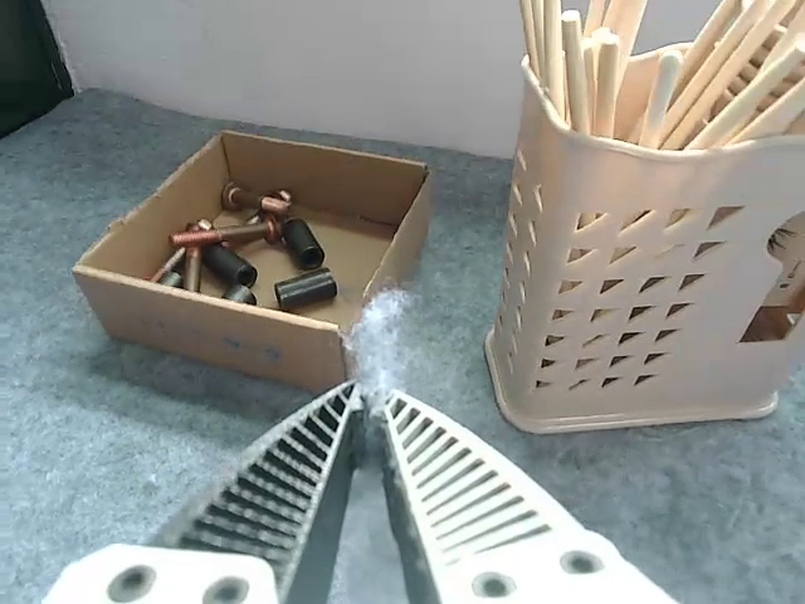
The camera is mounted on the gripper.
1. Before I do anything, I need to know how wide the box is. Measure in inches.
6 in.
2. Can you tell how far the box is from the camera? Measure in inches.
11 in.
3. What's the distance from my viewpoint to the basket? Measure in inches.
9 in.
